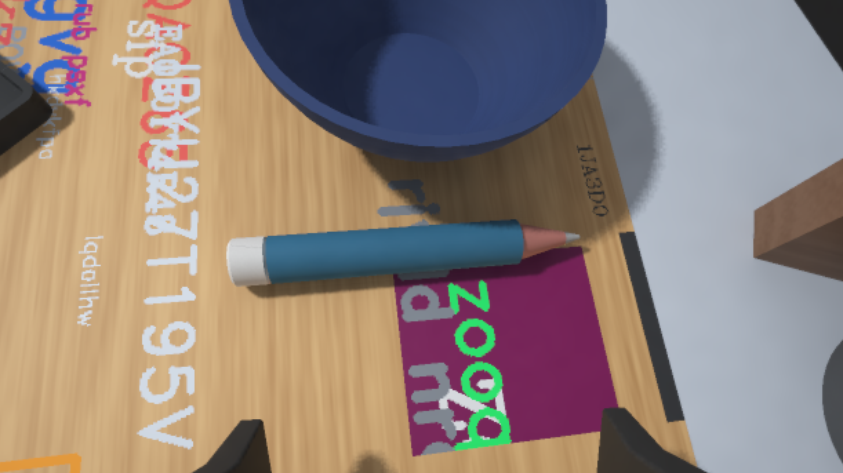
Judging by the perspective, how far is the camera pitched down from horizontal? 66°
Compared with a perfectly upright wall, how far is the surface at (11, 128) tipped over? 0°
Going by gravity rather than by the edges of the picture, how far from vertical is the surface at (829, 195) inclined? 0°
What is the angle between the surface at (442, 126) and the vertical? 90°
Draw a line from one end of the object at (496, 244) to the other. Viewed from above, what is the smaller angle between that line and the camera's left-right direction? 7°
